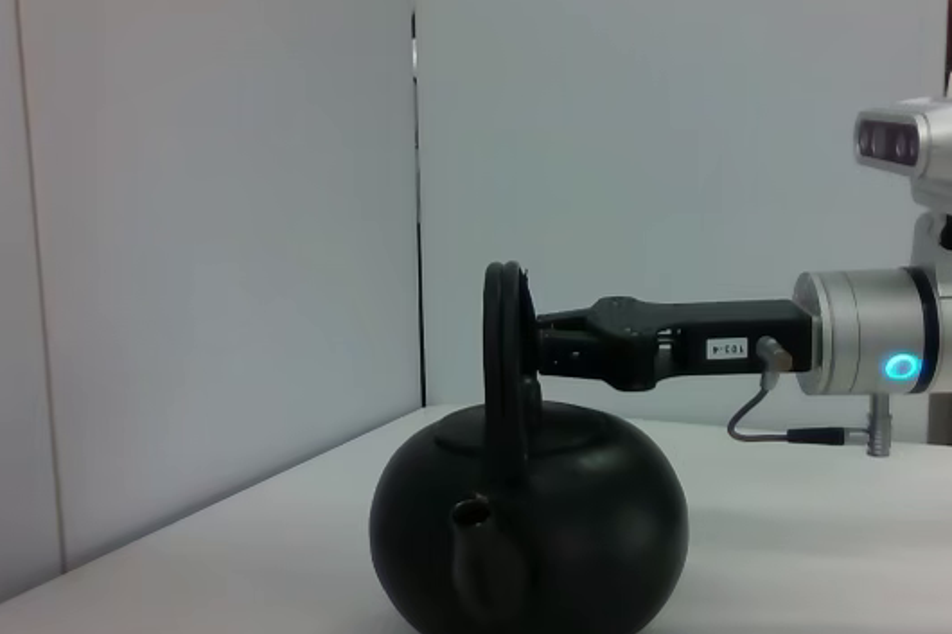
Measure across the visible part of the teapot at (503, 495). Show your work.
Real size ≈ 12.3 cm
Endpoints: (383, 588), (608, 415)
Apparent size = √((608 − 383)² + (588 − 415)²) = 284 px
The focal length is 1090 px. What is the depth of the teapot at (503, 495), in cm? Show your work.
Distance = focal length × real size / apparent size = 1090 × 12.3 / 284 = 47.2 cm
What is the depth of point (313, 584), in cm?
57.4
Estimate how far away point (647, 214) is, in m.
0.881
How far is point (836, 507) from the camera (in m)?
0.669
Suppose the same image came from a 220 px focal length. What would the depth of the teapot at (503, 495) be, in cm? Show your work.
Distance = focal length × real size / apparent size = 220 × 12.3 / 284 = 9.5 cm
